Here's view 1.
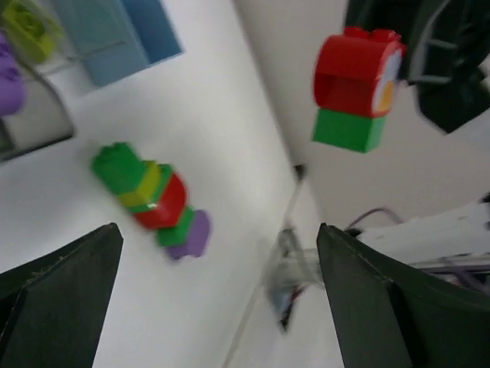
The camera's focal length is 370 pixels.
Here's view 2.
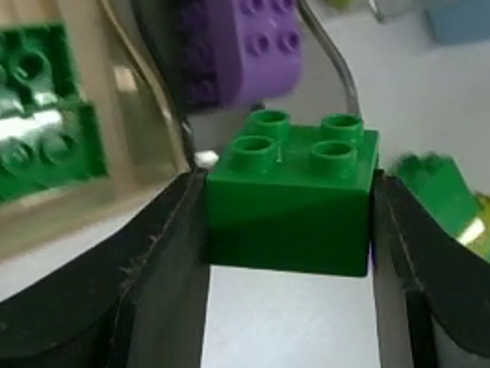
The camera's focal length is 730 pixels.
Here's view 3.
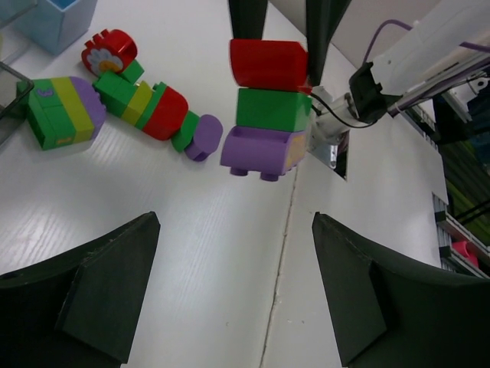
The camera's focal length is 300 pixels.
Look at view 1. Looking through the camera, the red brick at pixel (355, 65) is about eighteen centimetres away.
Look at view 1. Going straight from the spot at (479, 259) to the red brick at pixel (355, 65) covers seventy-nine centimetres.
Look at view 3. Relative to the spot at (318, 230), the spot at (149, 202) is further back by twenty-two centimetres.
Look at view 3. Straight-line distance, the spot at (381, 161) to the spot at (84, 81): sixty-seven centimetres.
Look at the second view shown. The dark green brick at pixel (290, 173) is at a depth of fourteen centimetres.
